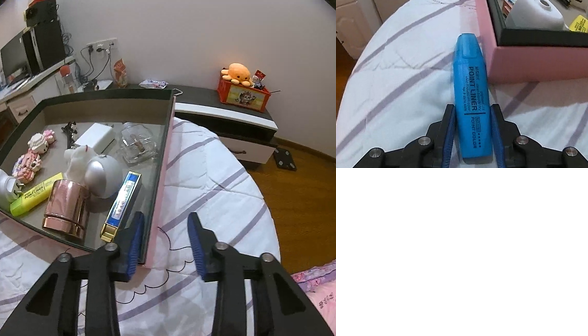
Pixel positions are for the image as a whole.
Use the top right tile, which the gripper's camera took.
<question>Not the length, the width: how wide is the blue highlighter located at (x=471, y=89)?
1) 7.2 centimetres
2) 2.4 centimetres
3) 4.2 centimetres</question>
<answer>2) 2.4 centimetres</answer>
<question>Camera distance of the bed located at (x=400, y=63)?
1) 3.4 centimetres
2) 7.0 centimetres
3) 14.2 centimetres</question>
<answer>3) 14.2 centimetres</answer>
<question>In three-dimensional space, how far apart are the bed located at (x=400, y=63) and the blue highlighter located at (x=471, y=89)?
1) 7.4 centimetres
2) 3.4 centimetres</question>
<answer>1) 7.4 centimetres</answer>
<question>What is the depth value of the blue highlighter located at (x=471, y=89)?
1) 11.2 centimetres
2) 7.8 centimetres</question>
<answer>1) 11.2 centimetres</answer>
